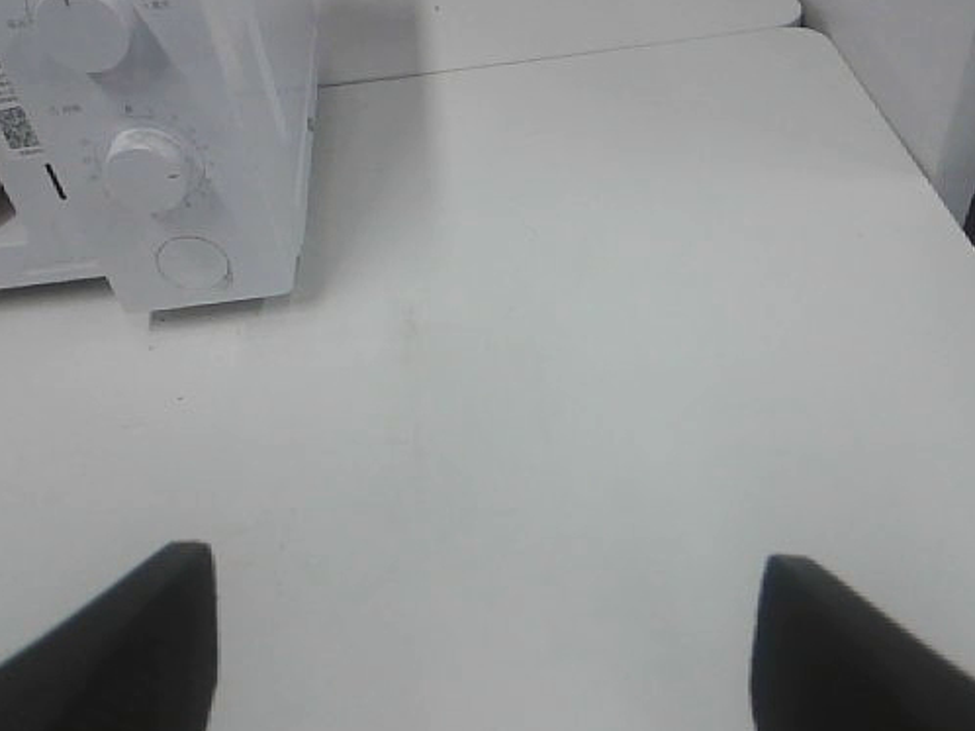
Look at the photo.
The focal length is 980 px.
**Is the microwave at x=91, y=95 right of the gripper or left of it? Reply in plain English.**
Relative to the gripper, the microwave at x=91, y=95 is on the left.

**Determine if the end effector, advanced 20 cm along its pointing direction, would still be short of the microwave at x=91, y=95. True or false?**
True

